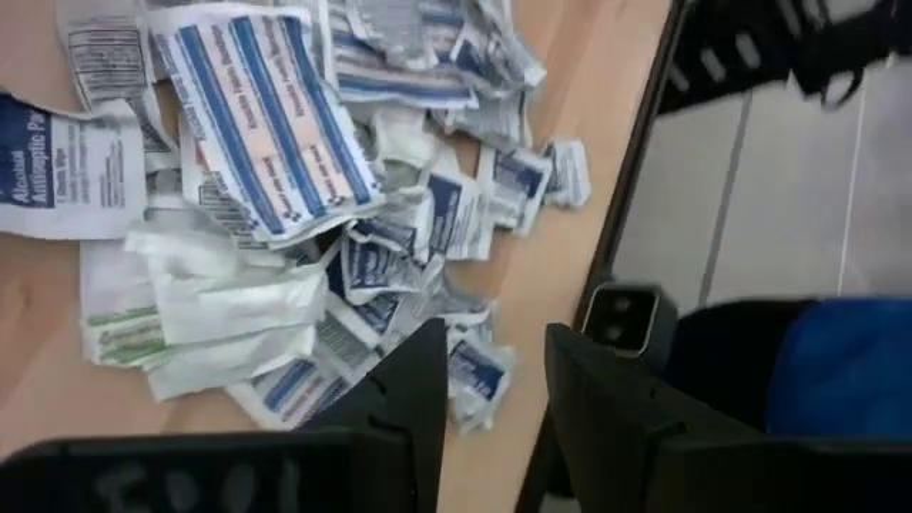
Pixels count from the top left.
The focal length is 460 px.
If this image were projected onto a thin translucent screen, which side of the blue-printed packet at pixel (267, 120) would the white packet at pixel (71, 154) seem to be on, right or left, to someone standing beside the projector?
1) right
2) left
Answer: 2) left
If the white packet at pixel (71, 154) tows the blue-printed packet at pixel (267, 120) behind it, which way is the pair heading in the image, left or right?
1) left
2) right
Answer: 1) left
